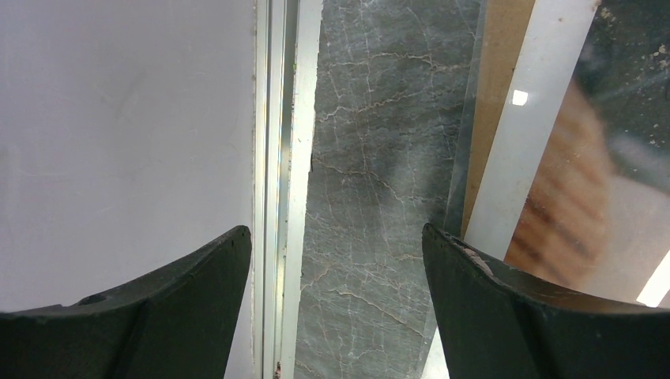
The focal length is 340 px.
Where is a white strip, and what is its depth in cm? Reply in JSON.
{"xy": [562, 19], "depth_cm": 10.5}
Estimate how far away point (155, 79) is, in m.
0.181
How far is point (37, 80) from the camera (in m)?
0.139
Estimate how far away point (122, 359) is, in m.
0.061
